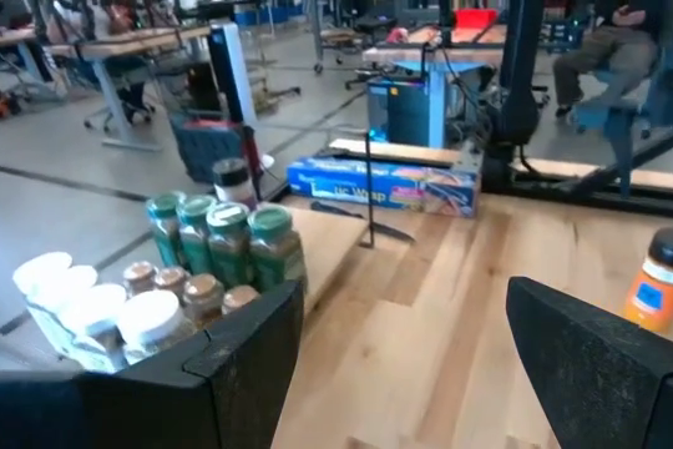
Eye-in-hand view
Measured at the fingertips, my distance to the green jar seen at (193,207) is 0.386 m.
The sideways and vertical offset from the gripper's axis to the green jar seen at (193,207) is 0.197 m to the left and 0.074 m down.
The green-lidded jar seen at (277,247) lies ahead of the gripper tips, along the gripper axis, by 0.282 m.
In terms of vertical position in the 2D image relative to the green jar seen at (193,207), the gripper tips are further down.
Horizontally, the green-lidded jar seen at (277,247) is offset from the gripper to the left.
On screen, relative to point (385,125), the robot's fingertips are lower.
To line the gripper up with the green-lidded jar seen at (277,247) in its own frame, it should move 0.099 m to the left and 0.103 m down.
